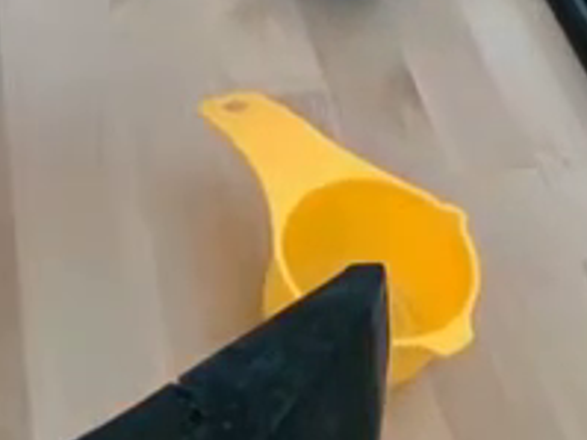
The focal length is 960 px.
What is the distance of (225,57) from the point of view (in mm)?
443

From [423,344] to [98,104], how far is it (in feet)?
0.579

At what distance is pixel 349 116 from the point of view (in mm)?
441

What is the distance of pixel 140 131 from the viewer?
16.00 inches

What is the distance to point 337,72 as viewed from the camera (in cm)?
45.6

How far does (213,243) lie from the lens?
0.382m

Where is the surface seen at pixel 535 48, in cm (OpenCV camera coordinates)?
(13.2, -9.4, 50.7)

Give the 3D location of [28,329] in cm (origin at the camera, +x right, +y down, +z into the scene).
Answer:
(-8.5, 3.5, 34.3)

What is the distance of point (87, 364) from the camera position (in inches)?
13.41

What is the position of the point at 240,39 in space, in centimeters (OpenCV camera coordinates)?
(-2.3, -8.4, 45.4)

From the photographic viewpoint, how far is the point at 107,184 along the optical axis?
15.20 inches

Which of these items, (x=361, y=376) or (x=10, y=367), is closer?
(x=361, y=376)

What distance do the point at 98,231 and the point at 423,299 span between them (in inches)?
4.77

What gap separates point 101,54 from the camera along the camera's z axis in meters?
0.426

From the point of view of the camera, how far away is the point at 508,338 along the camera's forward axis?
0.385 meters

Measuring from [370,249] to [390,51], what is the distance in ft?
0.478

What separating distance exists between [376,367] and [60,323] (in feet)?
0.864

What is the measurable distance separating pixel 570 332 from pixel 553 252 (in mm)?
41

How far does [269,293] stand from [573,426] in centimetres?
13.0
